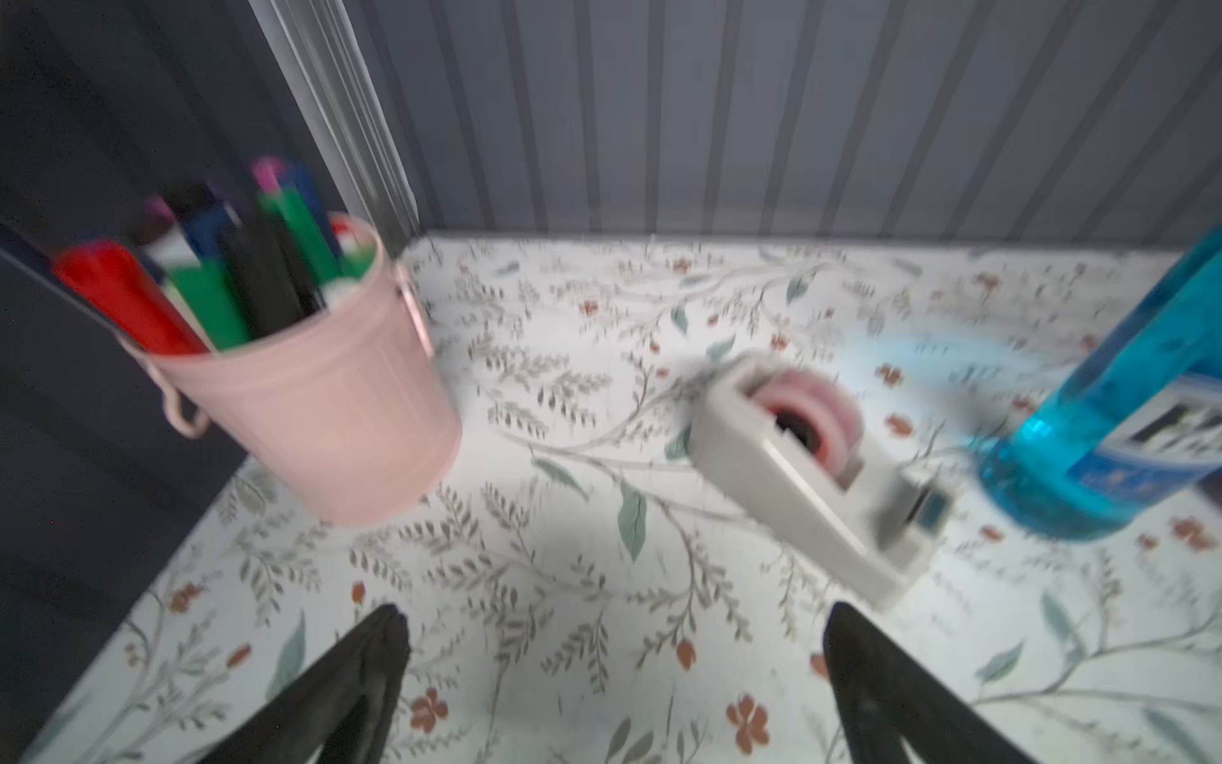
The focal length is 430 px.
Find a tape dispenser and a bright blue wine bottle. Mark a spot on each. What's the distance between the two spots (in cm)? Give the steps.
Tape dispenser: pixel (783, 447), depth ≈ 19.4 cm
Bright blue wine bottle: pixel (1075, 444), depth ≈ 18.0 cm
Offset in the image plane ≈ 11.8 cm
Depth offset = 19.4 - 18.0 = 1.4 cm
Total distance = sqrt(offset in the image plane^2 + depth offset^2) = sqrt(11.8^2 + 1.4^2) = 11.9 cm
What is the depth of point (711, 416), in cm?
21.1
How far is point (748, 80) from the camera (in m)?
0.335
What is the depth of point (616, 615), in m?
0.193
